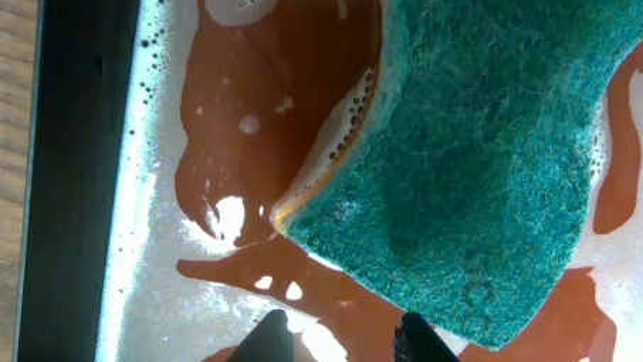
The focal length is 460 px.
Q: Tell me how far it is between the point at (19, 188) and the point at (276, 57).
(1) 0.089 m
(2) 0.180 m
(3) 0.127 m
A: (1) 0.089 m
Q: Tell me how far it is between the point at (276, 357) and the point at (462, 54).
(1) 0.035 m
(2) 0.017 m
(3) 0.071 m
(4) 0.144 m
A: (3) 0.071 m
Q: Tell me how far it is between the point at (592, 102) and the point at (403, 192).
(1) 0.026 m
(2) 0.014 m
(3) 0.048 m
(4) 0.088 m
A: (3) 0.048 m
